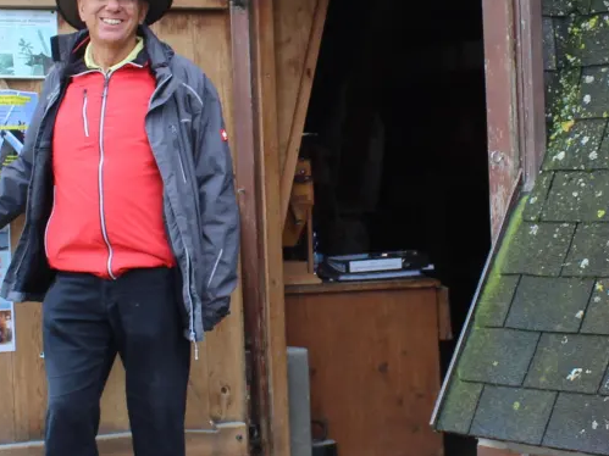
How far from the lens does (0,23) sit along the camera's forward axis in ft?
16.1

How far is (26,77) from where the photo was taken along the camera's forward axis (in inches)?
194

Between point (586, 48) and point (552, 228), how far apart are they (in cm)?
57

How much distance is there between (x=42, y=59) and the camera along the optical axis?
495cm

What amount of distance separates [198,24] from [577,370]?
2.20m

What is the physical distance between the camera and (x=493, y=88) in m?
4.29

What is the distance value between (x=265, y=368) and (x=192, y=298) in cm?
93

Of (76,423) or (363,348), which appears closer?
(76,423)

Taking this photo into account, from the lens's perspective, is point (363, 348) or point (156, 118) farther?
point (363, 348)

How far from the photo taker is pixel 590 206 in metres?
3.87

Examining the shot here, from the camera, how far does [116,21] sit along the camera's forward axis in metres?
4.59

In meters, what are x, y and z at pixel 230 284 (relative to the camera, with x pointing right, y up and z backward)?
(-0.24, -0.18, -4.56)

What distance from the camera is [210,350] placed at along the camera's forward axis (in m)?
5.18

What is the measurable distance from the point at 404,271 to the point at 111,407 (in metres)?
1.68

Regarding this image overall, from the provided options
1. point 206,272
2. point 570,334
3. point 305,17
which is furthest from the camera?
point 305,17

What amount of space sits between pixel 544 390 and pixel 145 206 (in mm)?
1488

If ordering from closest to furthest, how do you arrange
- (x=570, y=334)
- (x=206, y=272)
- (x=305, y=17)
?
(x=570, y=334) → (x=206, y=272) → (x=305, y=17)

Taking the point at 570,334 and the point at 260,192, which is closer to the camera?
the point at 570,334

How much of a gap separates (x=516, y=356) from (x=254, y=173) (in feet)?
5.70

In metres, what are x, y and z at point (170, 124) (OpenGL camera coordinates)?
(-0.43, 0.33, -4.55)

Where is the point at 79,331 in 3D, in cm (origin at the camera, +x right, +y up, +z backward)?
(-71, -33, -456)

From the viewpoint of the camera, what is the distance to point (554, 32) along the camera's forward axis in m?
4.19

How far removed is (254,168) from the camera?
5.28 m
